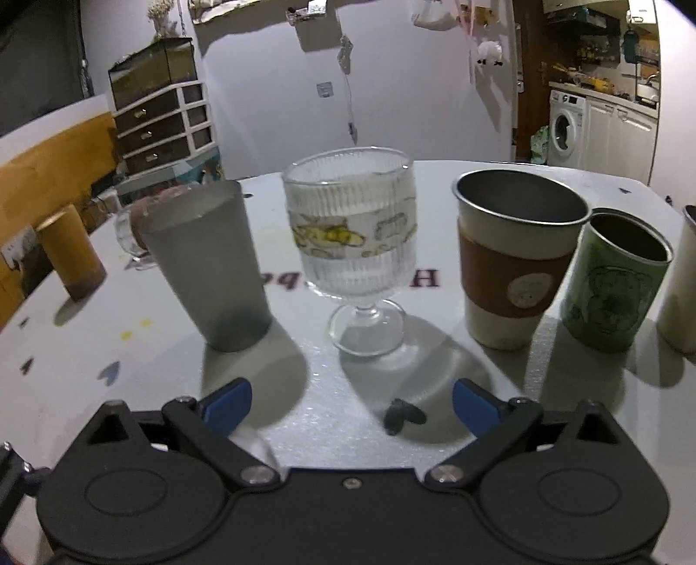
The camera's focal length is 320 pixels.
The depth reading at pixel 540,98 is 228.9 centimeters.
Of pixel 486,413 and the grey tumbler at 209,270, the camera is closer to pixel 486,413.
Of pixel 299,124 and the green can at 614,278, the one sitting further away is pixel 299,124.
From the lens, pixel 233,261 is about 19.3 centimeters away.
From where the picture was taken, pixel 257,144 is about 110.8 centimeters away.
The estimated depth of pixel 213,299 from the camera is 19.9 centimeters.
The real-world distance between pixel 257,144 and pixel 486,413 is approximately 127.2 centimeters.
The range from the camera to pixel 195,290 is 19.3 centimeters.
